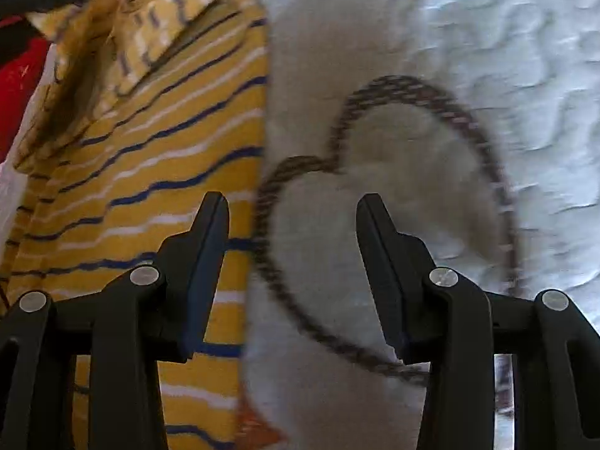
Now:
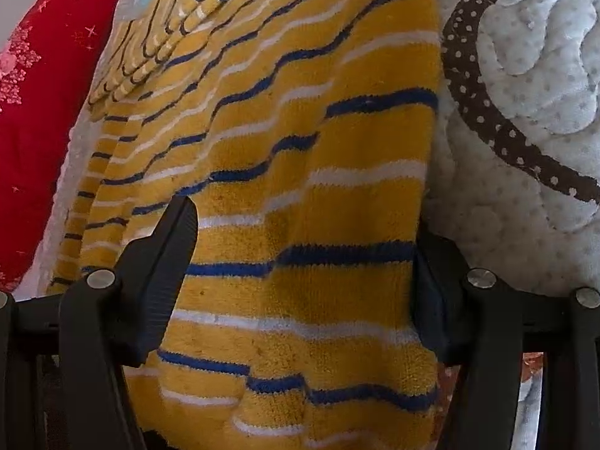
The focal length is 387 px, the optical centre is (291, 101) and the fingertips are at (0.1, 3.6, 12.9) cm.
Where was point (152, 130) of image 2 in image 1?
[66, 200]
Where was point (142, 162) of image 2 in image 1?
[56, 227]
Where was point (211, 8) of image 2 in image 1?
[113, 101]
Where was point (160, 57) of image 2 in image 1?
[76, 133]
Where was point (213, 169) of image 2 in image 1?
[102, 255]
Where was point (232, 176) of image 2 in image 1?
[113, 265]
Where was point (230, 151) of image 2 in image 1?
[114, 245]
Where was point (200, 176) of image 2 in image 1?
[94, 257]
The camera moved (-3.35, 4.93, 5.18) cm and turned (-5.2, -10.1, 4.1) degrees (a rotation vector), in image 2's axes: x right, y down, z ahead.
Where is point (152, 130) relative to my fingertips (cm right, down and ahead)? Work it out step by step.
Match in image 1: (66, 200)
Lens distortion: too large to triangulate
Depth ≈ 27.0 cm
Right of the camera ≈ -10.1 cm
Down from the camera ≈ 2.1 cm
Offset = (right, down, depth) − fingertips = (-10.1, 2.1, 27.0) − (0.1, 3.6, 12.9) = (-10.2, -1.5, 14.1) cm
Between the fingers? no
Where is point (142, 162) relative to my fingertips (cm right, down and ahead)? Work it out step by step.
Match in image 1: (56, 227)
Lens distortion: too large to triangulate
Depth ≈ 26.9 cm
Right of the camera ≈ -11.0 cm
Down from the camera ≈ 4.5 cm
Offset = (right, down, depth) − fingertips = (-11.0, 4.5, 26.9) − (0.1, 3.6, 12.9) = (-11.1, 0.9, 14.0) cm
Between the fingers? no
